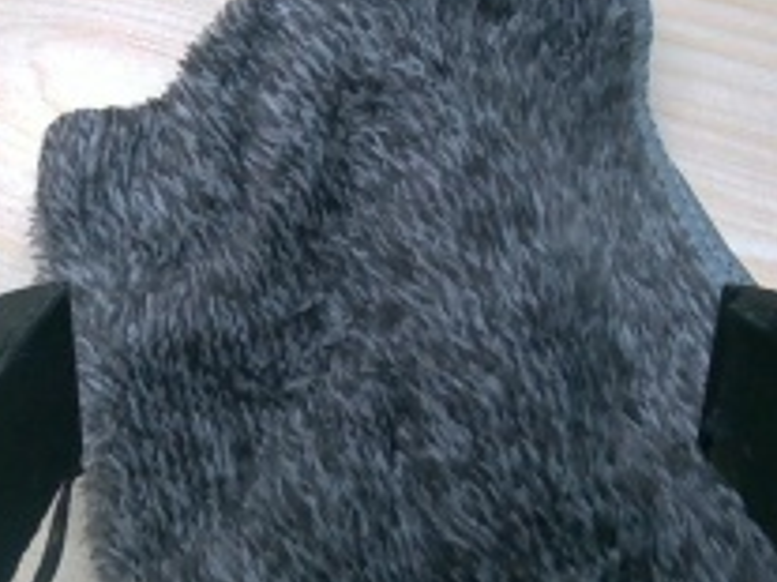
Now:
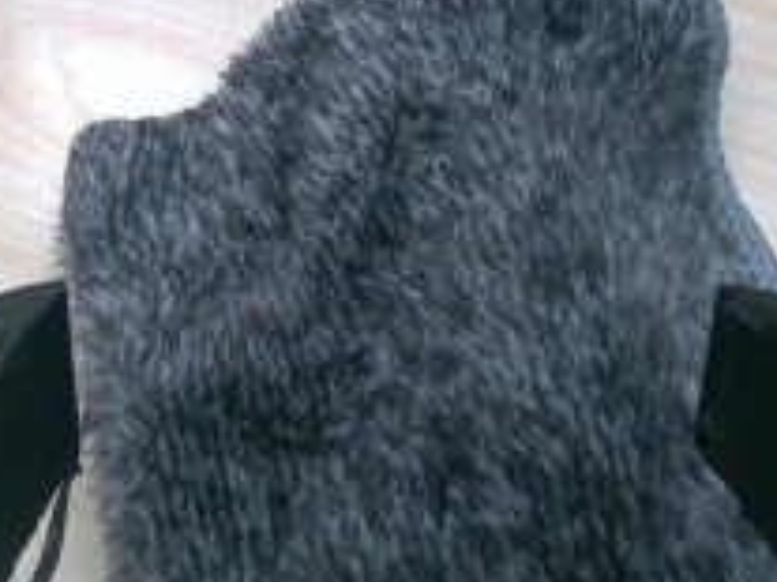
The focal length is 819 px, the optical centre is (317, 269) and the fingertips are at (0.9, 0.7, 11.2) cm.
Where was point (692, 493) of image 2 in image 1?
[628, 429]
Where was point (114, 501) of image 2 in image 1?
[88, 453]
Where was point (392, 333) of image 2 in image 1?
[343, 291]
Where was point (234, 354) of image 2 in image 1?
[196, 314]
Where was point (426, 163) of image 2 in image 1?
[367, 133]
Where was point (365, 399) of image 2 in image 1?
[321, 354]
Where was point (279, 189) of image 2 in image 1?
[236, 165]
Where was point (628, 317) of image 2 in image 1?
[557, 264]
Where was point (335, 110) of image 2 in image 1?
[282, 87]
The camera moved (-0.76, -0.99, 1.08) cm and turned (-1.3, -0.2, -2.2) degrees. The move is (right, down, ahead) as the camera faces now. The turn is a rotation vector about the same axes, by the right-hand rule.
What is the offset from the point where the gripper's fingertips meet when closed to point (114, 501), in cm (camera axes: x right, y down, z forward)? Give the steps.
In image 1: (88, 453)
Lens distortion: small
Without the rotation = (88, 453) rotated by (1.3, 0.2, 2.2) degrees = (86, 425)
Shift in y = 425 - 501 = -76 px
Pixels from centre = 425 - 269 = 156 px
Depth = (focal length · move down - pixels from centre · move ahead) / shift = (819 · (-0.99) - 156 · 1.08) / (-76) = (-810.81 - 168.48) / (-76) = -979.29 / (-76) = 12.9 cm
Right of the camera = (x - centre x) · depth / focal length = (114 - 317) · 12.9 / 819 = -3.2 cm
Down from the camera = (y - centre y) · depth / focal length = (501 - 269) · 12.9 / 819 = 3.7 cm
Offset = (right, down, depth) - fingertips = (-3.2, 3.7, 12.9) - (0.9, 0.7, 11.2) = (-4.1, 3.0, 1.7) cm
Would closing now pinch that exact spot? no
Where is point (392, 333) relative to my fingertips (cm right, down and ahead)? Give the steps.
In image 1: (343, 291)
Lens distortion: small
Without the rotation = (343, 291) rotated by (1.3, 0.2, 2.2) degrees = (345, 273)
Shift in y = 273 - 333 = -60 px
Pixels from centre = 273 - 269 = 4 px
Depth = (focal length · move down - pixels from centre · move ahead) / shift = (819 · (-0.99) - 4 · 1.08) / (-60) = (-810.81 - 4.32) / (-60) = -815.13 / (-60) = 13.6 cm
Right of the camera = (x - centre x) · depth / focal length = (392 - 317) · 13.6 / 819 = 1.2 cm
Down from the camera = (y - centre y) · depth / focal length = (333 - 269) · 13.6 / 819 = 1.1 cm
Offset = (right, down, depth) - fingertips = (1.2, 1.1, 13.6) - (0.9, 0.7, 11.2) = (0.3, 0.4, 2.4) cm
Would closing now pinch that exact spot? no
